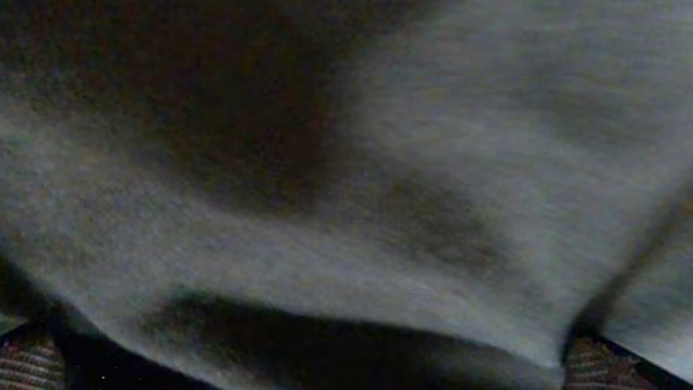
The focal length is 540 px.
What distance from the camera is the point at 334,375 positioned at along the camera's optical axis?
0.11 m

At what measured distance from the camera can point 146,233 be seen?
85 mm

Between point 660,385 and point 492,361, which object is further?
point 492,361

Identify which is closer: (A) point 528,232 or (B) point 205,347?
(A) point 528,232

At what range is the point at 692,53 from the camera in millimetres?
63

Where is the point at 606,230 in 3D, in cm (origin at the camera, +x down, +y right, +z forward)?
(0.5, 3.8, 8.1)

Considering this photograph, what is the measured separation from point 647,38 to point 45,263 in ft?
0.31

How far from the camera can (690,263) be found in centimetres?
8.8

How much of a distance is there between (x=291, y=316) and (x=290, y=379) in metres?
0.02

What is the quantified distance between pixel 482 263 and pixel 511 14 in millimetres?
41

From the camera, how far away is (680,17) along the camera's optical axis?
0.198 feet

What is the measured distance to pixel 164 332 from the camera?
102 mm

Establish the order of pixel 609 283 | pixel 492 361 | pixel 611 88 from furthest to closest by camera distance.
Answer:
pixel 492 361 > pixel 609 283 > pixel 611 88

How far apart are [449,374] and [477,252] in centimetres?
4.1

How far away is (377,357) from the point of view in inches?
4.41

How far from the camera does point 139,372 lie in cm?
11.5

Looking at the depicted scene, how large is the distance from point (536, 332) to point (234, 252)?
5.6 cm

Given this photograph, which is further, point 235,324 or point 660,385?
point 235,324

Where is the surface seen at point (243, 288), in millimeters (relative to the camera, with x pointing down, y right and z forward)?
(16, -18, 94)

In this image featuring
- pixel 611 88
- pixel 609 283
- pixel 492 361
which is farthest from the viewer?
pixel 492 361

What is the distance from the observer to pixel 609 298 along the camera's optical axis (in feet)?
0.31

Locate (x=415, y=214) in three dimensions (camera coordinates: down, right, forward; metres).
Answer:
(0.003, 0.010, 0.082)

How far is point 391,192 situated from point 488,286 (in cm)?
2.5
